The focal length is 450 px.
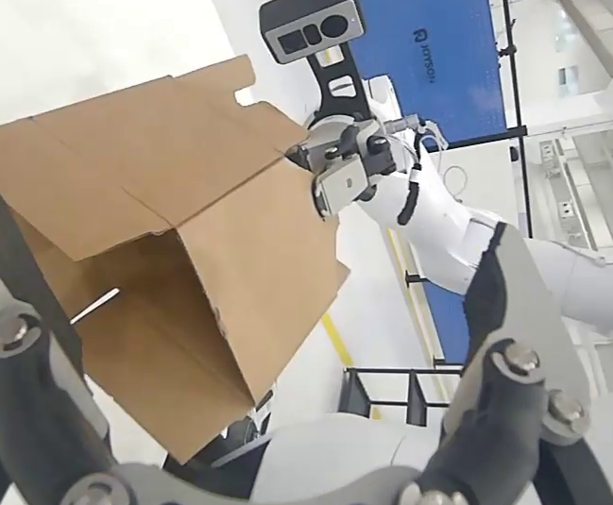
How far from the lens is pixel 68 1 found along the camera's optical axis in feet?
1.238

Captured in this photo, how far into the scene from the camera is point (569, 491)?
0.079m

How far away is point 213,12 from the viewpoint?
61.8 cm

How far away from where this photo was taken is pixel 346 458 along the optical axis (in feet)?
1.896

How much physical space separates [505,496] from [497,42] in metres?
3.398

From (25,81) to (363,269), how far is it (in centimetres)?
300.4

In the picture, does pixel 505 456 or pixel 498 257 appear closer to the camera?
pixel 505 456

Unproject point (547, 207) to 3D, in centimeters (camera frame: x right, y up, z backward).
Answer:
(261.0, 49.4, -504.6)

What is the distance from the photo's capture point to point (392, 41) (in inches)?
117.47

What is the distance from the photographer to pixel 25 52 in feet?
1.106

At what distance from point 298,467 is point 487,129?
323.8 centimetres

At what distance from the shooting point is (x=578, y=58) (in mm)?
5371

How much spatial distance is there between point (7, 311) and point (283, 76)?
2501 mm

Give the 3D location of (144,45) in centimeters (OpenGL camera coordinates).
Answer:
(-18.3, 23.2, -47.6)

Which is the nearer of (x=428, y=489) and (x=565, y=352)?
(x=428, y=489)

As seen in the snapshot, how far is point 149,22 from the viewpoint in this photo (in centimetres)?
48.4

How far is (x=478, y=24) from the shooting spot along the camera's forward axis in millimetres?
2810

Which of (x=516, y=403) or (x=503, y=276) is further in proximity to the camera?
(x=503, y=276)

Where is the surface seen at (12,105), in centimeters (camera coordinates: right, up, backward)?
(-23.1, 11.5, -32.6)

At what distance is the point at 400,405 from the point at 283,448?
8.597 ft

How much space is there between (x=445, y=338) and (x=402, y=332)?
833mm

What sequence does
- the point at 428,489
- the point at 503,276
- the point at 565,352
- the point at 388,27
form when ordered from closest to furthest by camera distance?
the point at 428,489
the point at 565,352
the point at 503,276
the point at 388,27

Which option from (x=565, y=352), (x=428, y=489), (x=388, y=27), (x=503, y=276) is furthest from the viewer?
(x=388, y=27)
